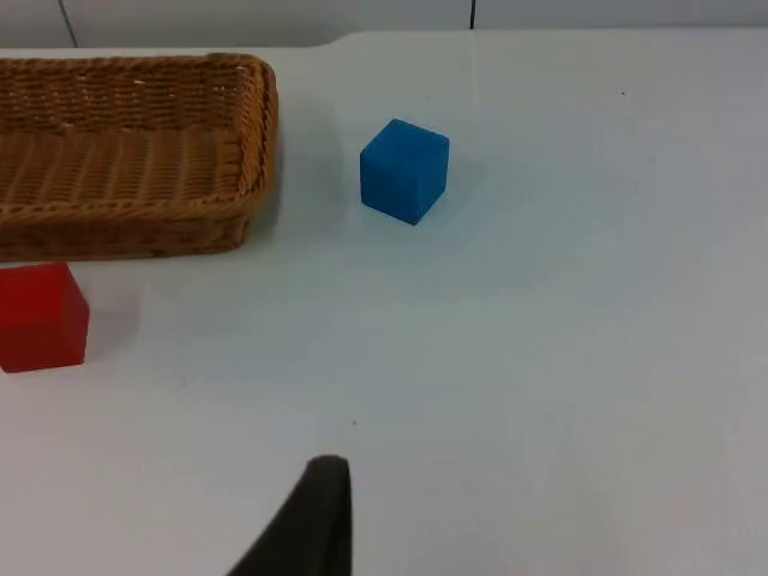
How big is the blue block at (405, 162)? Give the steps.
True span: about 6.7 cm
Opposite edges: (387, 212), (418, 127)
Apparent span = sqrt((418 - 387)^2 + (212 - 127)^2) = 90 px
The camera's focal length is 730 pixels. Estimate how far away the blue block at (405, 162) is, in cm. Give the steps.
Distance from the camera = focal length * true span / apparent span = 730 * 6.7 / 90 = 54.3 cm
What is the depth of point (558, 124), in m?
0.63
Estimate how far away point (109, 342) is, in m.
0.49
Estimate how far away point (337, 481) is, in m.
0.10
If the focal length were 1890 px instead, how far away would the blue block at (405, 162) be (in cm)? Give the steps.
Distance from the camera = focal length * true span / apparent span = 1890 * 6.7 / 90 = 140.7 cm
